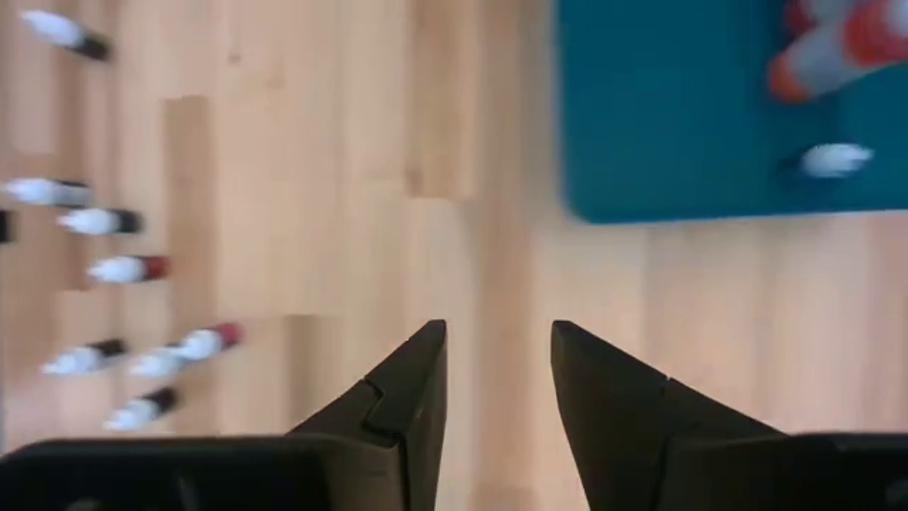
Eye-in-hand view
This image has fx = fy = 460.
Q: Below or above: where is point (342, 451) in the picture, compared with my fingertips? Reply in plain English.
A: In the picture, point (342, 451) is below the fingertips.
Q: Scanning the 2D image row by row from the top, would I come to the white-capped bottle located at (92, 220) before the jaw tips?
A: Yes.
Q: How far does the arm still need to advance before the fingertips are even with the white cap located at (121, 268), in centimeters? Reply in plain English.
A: Measured along the approach axis, the fingertips are short of the white cap located at (121, 268) by 17.4 centimeters.
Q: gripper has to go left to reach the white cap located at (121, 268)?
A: yes
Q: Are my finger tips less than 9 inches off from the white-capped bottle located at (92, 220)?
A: no
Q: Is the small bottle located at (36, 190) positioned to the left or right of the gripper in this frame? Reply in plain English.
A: To bring the tool in line with the small bottle located at (36, 190), nudge it left.
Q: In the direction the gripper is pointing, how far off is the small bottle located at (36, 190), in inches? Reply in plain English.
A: The approach-axis offset between the TCP and the small bottle located at (36, 190) is 7.7 inches.
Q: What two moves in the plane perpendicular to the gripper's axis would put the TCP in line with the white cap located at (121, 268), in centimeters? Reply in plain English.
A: To line the gripper up with the white cap located at (121, 268) in its own frame, it should move 22.5 centimeters to the left and 5.3 centimeters down.
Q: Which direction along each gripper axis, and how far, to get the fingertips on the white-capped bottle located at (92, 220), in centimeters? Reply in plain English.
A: In gripper coordinates, the offset from the fingertips to the white-capped bottle located at (92, 220) is 24.3 centimeters to the left, 2.4 centimeters down and 18.4 centimeters forward.
